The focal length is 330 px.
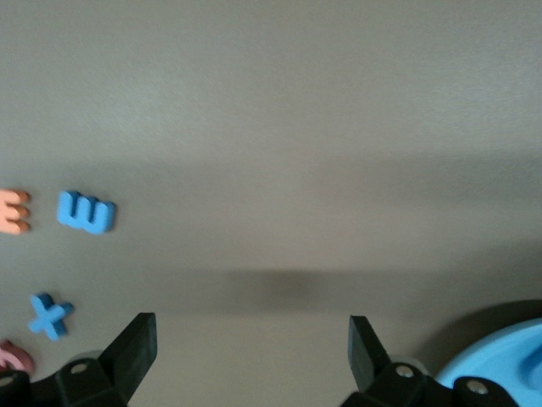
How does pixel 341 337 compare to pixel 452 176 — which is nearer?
pixel 452 176

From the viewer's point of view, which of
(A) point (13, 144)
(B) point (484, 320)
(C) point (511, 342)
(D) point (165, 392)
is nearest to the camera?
(C) point (511, 342)

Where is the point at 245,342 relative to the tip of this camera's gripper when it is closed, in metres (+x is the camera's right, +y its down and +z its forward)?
(-0.011, 0.037, 0.077)

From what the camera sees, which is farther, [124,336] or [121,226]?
[121,226]

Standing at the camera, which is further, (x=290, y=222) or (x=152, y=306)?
(x=152, y=306)

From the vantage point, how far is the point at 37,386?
0.11m

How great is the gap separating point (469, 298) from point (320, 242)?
4.10 inches

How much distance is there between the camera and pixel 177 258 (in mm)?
236

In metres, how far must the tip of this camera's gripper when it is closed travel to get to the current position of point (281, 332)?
0.08

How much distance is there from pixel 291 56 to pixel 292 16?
23 mm

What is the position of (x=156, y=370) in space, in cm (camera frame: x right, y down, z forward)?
(-9.3, 12.8, 25.7)

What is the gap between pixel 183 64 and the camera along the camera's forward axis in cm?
20.9

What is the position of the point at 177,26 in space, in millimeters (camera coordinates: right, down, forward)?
(-61, -113, 205)

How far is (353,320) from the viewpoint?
0.14m

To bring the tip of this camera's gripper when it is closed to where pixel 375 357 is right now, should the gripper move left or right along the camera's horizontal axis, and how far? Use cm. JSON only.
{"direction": "right", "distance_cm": 4.6}

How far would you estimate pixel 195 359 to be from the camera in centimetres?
25.0

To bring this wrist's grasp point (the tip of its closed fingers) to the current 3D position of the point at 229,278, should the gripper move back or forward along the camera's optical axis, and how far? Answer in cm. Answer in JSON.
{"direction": "forward", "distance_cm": 6.9}

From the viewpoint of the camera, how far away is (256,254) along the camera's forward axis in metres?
0.23

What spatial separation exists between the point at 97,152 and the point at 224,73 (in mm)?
105

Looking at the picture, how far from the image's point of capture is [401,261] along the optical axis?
0.21m

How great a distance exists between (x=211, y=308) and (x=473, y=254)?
0.18m

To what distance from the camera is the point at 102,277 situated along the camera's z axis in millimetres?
247

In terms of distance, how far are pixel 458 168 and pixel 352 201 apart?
6.7cm

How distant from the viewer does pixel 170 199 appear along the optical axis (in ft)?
0.75

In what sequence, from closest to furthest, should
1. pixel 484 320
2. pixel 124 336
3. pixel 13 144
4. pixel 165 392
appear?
pixel 124 336, pixel 484 320, pixel 13 144, pixel 165 392

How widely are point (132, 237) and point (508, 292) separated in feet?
0.84

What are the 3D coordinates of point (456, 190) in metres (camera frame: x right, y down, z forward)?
(0.113, -0.010, 0.202)
